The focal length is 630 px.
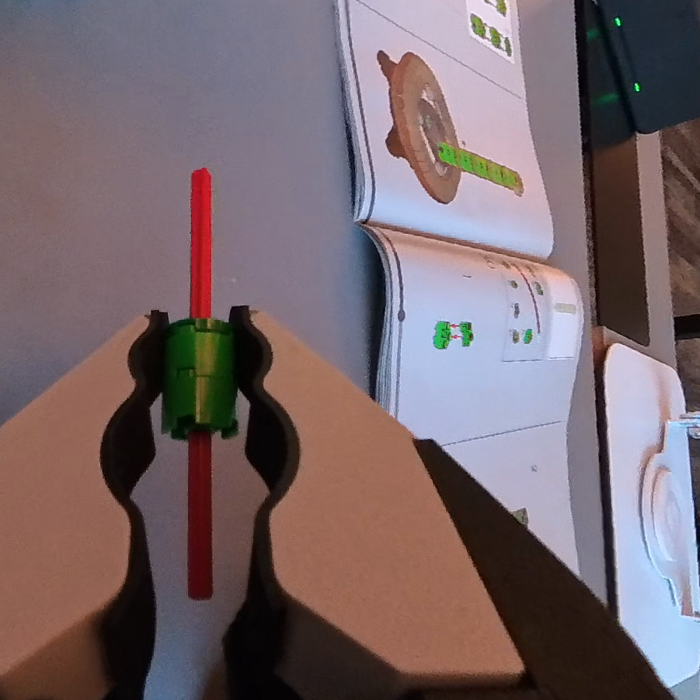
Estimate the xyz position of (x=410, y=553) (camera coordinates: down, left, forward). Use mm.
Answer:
(25, -6, 80)

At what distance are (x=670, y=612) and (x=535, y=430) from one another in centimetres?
22.7

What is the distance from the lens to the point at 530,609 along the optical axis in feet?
0.25

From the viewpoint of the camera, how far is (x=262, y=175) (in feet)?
0.73

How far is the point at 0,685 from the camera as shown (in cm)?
5.5

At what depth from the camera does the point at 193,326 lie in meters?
0.12

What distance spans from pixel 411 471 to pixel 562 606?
0.03m

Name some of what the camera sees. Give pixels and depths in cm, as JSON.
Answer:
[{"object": "green round brick", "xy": [196, 381], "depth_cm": 11.9}, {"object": "red axle", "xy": [200, 226], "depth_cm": 13.9}]

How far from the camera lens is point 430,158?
0.31 meters

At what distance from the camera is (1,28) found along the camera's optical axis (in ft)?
0.49

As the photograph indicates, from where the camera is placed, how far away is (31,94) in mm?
156

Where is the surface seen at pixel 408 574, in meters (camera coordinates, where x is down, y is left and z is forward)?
(0.027, -0.006, 0.077)

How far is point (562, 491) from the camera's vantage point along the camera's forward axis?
38.5 cm
